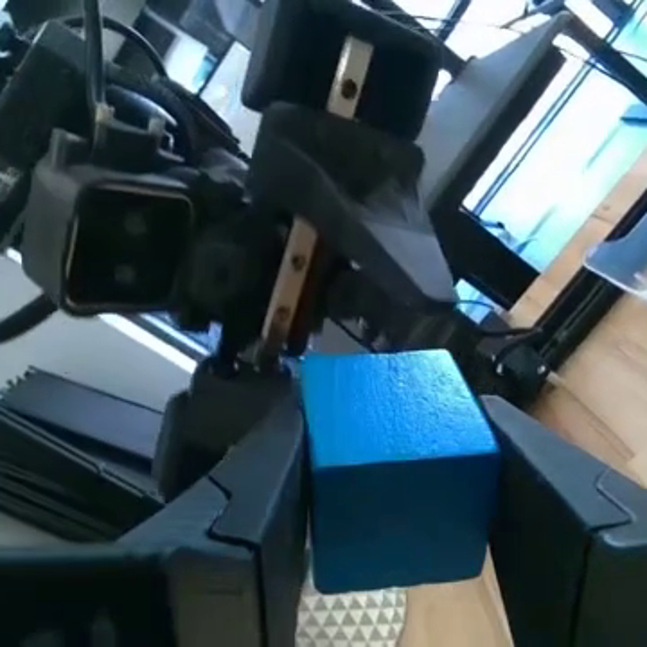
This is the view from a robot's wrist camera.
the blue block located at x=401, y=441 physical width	1 in
